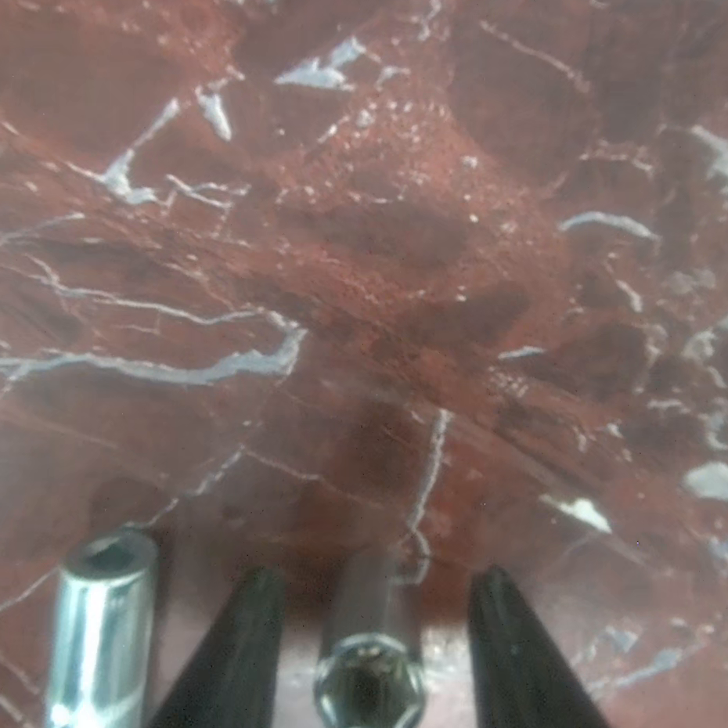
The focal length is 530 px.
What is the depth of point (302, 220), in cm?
10.2
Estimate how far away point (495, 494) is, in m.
0.104
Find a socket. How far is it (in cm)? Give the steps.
Position in the image: (371, 681)
Edge pixels: (320, 653), (421, 644)
Apparent size = sqrt((421 - 320)**2 + (653 - 644)**2) = 101 px
Actual size ~ 1.6 cm
Distance = focal length * actual size / apparent size = 530 * 1.6 / 101 = 8.4 cm
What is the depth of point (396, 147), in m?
0.100
